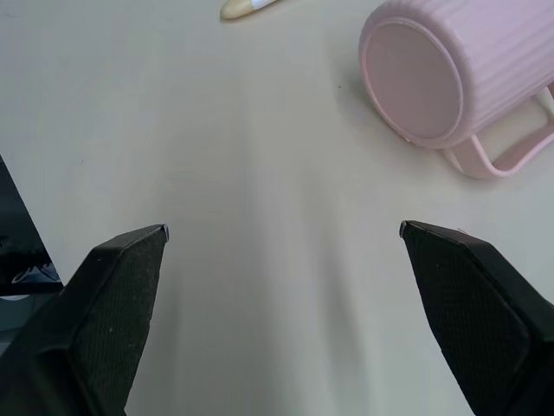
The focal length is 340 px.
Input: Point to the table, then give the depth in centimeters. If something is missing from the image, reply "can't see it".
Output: (346, 199), 19.8 cm
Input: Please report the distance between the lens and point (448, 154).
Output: about 20.0 cm
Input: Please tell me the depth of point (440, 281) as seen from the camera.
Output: about 8.1 cm
